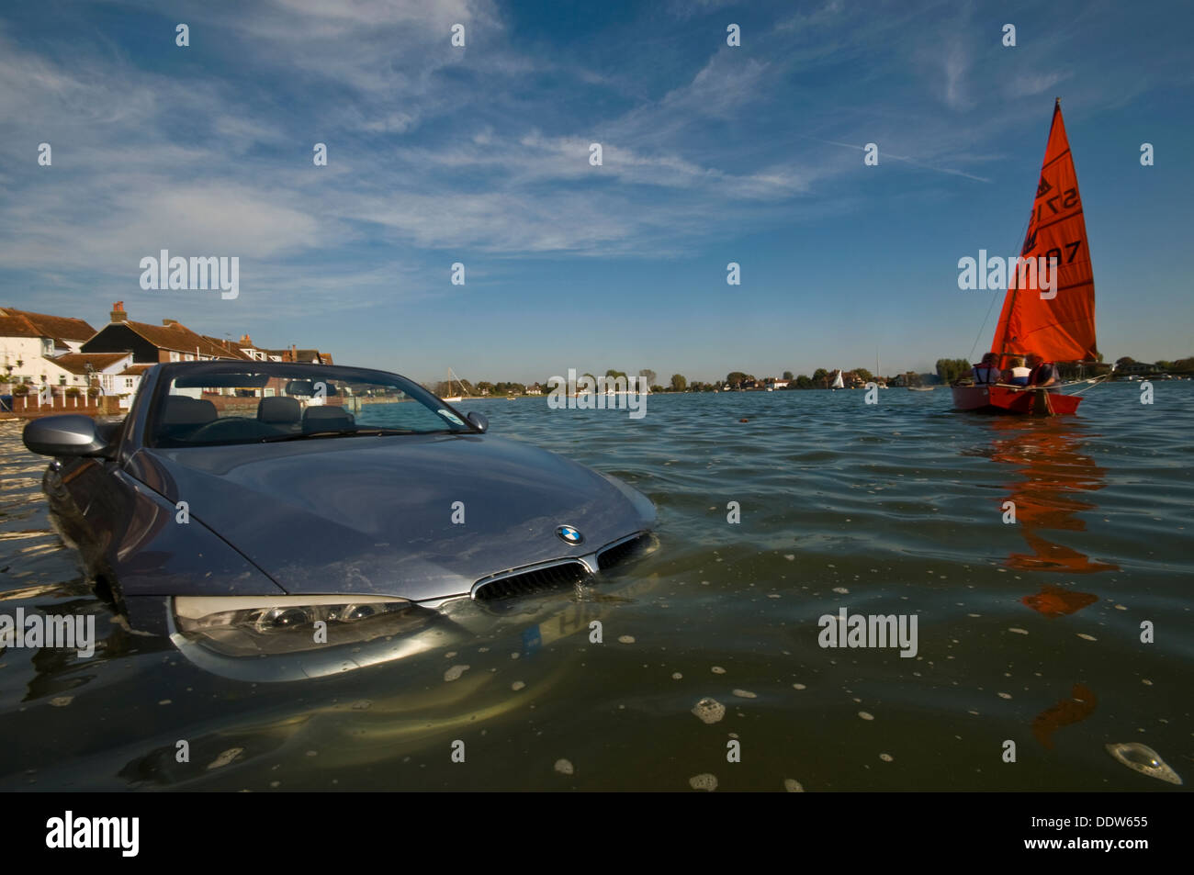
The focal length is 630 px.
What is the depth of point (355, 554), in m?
1.984
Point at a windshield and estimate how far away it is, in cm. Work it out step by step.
Position in the image: (289, 405)
Edges: (153, 405), (470, 424)
Apparent span = √((470 − 153)² + (424 − 405)²) = 318 px
Physical span ≈ 137.6 cm
Distance from the camera = focal length × physical span ÷ apparent span = 630 × 137.6 ÷ 318 = 272.6 cm
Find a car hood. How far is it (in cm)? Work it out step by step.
Position in the image: (392, 510)
Edges: (130, 474), (653, 517)
Apparent span = √((653 − 130)² + (517 − 474)²) = 525 px
Physical span ≈ 178.2 cm
Distance from the camera = focal length × physical span ÷ apparent span = 630 × 178.2 ÷ 525 = 213.8 cm
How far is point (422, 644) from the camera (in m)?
1.923
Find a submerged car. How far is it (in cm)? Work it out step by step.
Position in the image: (321, 513)
Edges: (48, 494), (649, 537)
Apparent span = √((649 − 48)² + (537 − 494)²) = 603 px
Physical span ≈ 205.8 cm
Distance from the camera = focal length × physical span ÷ apparent span = 630 × 205.8 ÷ 603 = 215.0 cm
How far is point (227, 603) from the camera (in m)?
1.899
